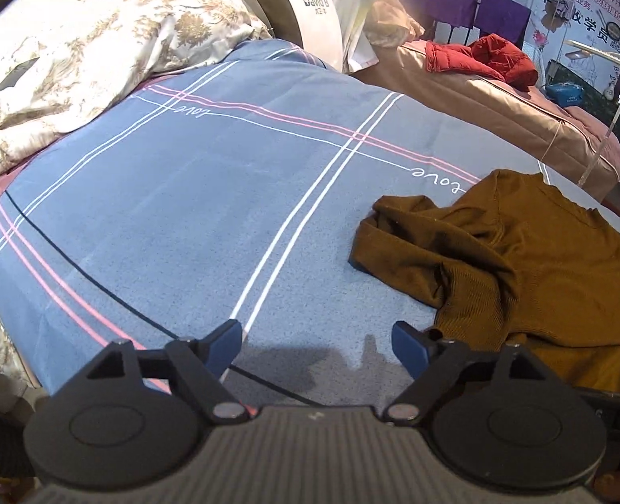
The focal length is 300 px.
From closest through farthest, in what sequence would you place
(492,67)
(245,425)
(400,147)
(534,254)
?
(245,425), (534,254), (400,147), (492,67)

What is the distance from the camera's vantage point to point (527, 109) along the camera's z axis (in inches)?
30.98

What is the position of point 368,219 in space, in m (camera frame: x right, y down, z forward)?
(0.053, -0.029, 0.264)

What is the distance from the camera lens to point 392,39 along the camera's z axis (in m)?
0.869

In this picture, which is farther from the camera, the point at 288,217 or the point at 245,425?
the point at 288,217

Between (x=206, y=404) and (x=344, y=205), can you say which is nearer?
(x=206, y=404)

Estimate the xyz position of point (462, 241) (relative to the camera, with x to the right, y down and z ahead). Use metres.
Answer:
(0.128, -0.009, 0.229)

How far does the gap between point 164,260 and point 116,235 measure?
0.062m

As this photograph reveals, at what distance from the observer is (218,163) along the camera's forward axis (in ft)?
1.014

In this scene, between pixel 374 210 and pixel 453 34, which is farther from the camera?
pixel 453 34

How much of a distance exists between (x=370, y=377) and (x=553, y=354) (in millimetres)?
185

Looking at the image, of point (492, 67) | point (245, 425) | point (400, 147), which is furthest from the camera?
point (492, 67)

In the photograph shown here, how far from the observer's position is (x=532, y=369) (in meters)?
0.070

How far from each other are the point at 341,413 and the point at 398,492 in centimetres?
2.5

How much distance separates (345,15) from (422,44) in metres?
0.406

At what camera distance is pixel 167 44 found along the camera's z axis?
0.398 m

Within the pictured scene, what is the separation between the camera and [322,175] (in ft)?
1.014

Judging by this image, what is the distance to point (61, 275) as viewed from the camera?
0.195 metres

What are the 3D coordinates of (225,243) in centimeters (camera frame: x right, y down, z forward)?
(-7.0, -0.7, 24.1)

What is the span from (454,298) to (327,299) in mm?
101

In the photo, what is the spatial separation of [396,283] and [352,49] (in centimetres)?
100.7

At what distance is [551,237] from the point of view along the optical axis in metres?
0.284

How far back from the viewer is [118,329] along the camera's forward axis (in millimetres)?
179
